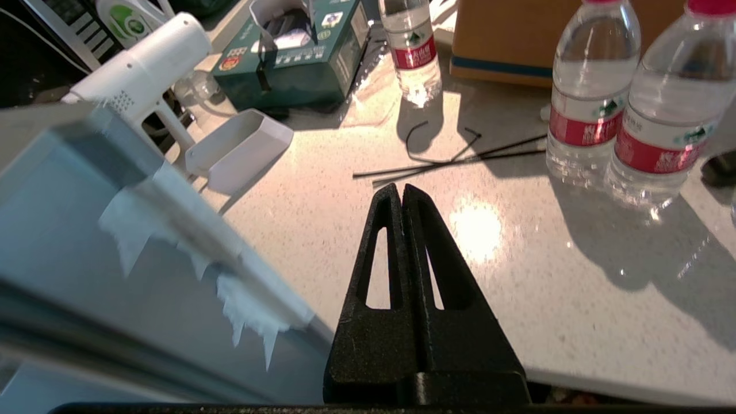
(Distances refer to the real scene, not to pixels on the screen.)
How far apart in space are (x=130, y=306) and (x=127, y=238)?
2.8 cm

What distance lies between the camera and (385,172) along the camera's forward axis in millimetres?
527

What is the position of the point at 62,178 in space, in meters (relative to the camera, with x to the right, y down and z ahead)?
(-0.095, -0.008, 0.117)

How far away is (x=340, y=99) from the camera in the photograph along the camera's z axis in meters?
0.639

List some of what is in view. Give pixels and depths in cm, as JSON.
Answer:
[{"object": "white counter", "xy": [322, 242], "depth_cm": 47.8}]

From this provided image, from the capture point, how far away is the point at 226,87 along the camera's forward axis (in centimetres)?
63.6

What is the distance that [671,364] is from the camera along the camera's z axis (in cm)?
30.2

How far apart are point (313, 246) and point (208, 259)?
304 mm

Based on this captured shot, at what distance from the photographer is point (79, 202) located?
0.122 m

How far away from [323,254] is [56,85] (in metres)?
0.778

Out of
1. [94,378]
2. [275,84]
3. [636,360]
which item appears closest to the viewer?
[94,378]

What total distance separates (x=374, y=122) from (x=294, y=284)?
291 mm

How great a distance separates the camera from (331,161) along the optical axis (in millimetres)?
570

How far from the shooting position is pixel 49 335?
4.94 inches

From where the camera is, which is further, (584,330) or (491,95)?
(491,95)

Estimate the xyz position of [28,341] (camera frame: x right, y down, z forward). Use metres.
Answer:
(-0.111, 0.045, 0.122)

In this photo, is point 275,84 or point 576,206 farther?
point 275,84

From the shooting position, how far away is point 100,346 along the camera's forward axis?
140 mm
